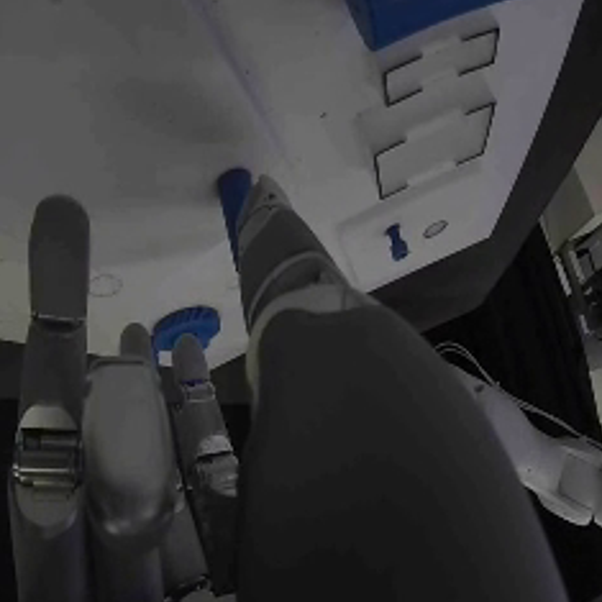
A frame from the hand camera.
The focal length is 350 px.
The distance between the lens and the spot at pixel (475, 52) is 13.3 centimeters.
The distance between the lens and the spot at pixel (352, 229) is 25.2 centimeters.
The distance between the lens and the spot at pixel (536, 393) is 131.8 centimeters.
The distance between the lens and the spot at pixel (144, 106) is 10.6 centimeters.
The distance between the lens and the spot at pixel (436, 124) is 16.0 centimeters.
The distance between the lens and the spot at pixel (485, 73) is 15.9 centimeters.
In camera coordinates, the spot at pixel (518, 67) has a depth of 16.1 centimeters.
